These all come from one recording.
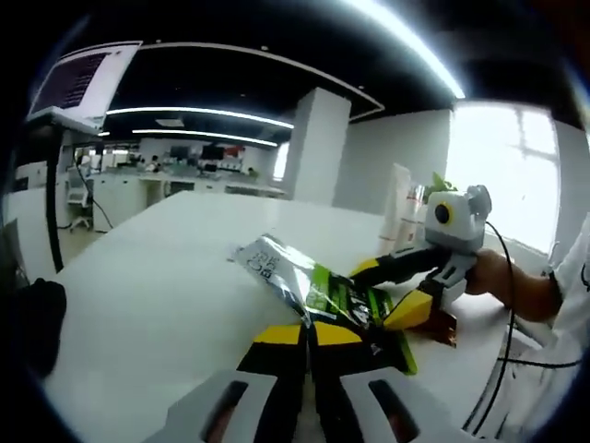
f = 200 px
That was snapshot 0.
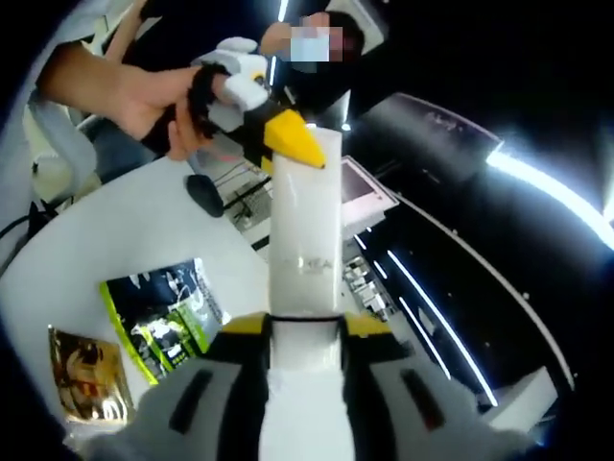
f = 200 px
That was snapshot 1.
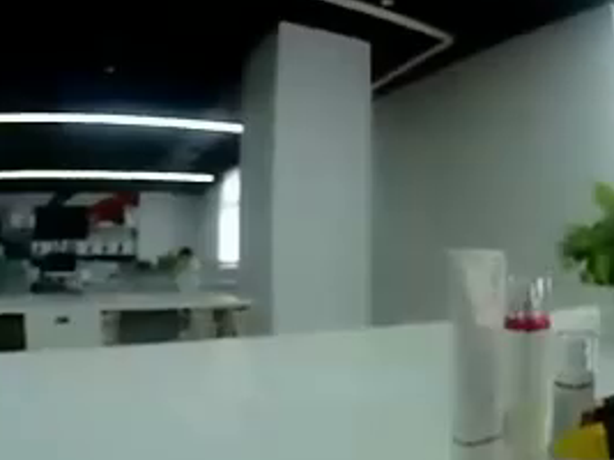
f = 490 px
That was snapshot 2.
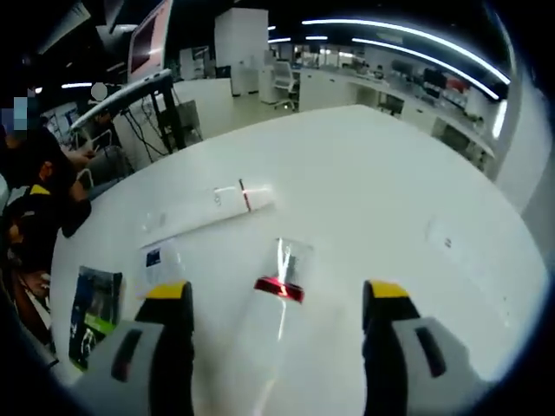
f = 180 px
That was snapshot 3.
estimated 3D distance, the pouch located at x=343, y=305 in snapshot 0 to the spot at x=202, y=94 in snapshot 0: 4.59 m
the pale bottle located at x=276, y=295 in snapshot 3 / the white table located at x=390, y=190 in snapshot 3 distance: 0.25 m
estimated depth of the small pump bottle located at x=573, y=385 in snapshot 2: 0.32 m
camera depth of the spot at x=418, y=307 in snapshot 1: 4.43 m
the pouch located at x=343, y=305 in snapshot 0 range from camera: 0.13 m
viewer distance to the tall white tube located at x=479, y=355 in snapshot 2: 0.35 m
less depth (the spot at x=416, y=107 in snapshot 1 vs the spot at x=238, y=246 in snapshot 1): the spot at x=238, y=246 in snapshot 1
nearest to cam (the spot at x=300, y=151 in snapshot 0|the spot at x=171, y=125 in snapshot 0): the spot at x=300, y=151 in snapshot 0
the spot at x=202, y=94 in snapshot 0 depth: 2.92 m
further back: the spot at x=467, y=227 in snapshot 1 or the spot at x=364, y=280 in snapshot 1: the spot at x=364, y=280 in snapshot 1
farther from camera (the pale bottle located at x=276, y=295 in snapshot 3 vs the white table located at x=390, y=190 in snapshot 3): the white table
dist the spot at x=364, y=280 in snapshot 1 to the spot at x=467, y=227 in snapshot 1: 3.45 m
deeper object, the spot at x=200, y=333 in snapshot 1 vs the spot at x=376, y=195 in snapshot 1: the spot at x=376, y=195 in snapshot 1
